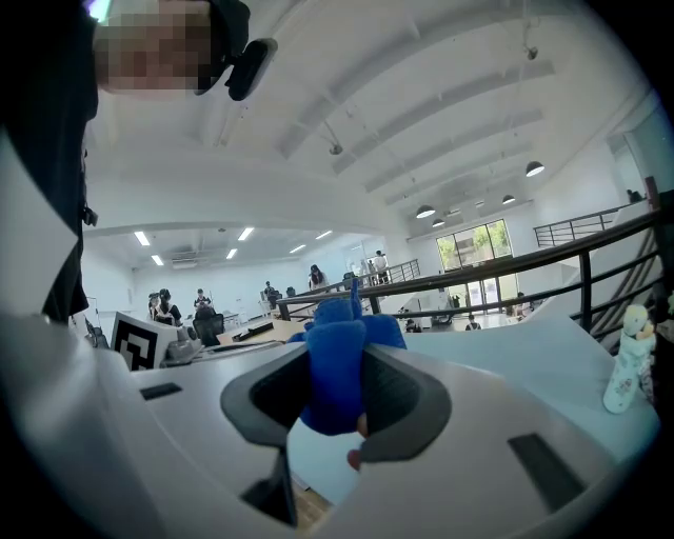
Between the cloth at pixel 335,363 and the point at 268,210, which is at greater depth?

It's the point at 268,210.

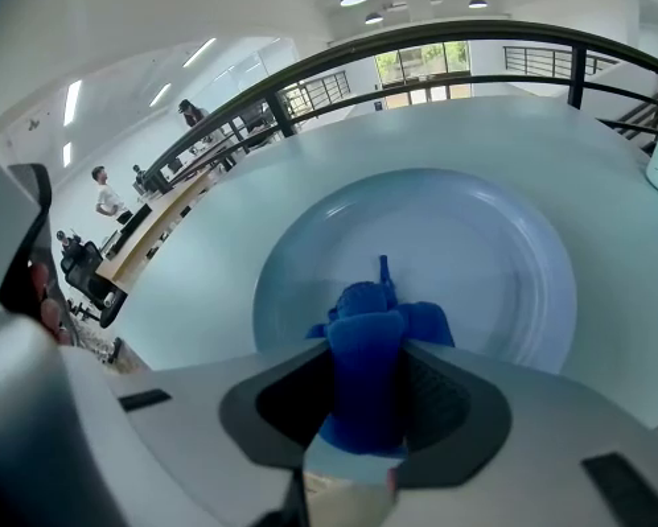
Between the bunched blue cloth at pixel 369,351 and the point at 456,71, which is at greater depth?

It's the point at 456,71.

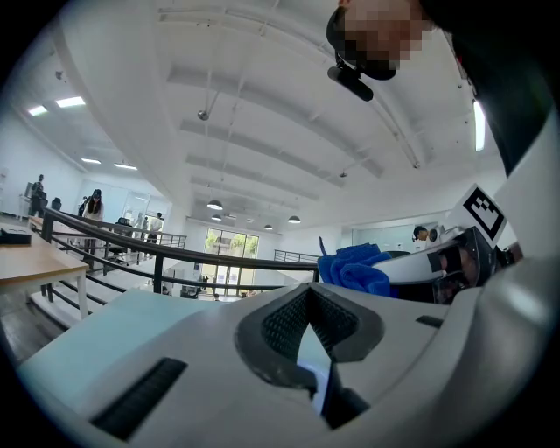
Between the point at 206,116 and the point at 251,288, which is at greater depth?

It's the point at 206,116.

